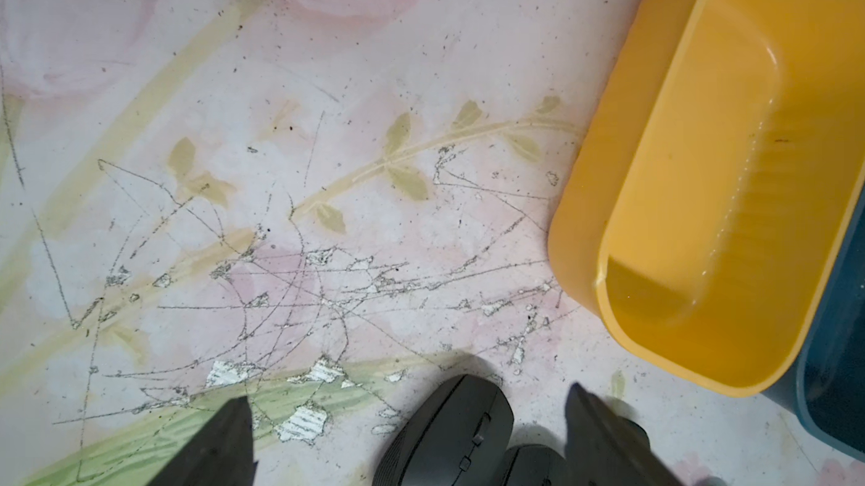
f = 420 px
How do I reposition the tool tip sideways and up or down so it's aimed at the black mouse at <446, 451> (cm)? Digits only. Positive means right and up.
(1.9, -14.1)
you're the gripper. is the yellow plastic bin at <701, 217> less than 60cm from your fingertips?
yes
In the direction the gripper is pointing, how far off is the black mouse at <446, 451> (cm)? Digits only.
8.3
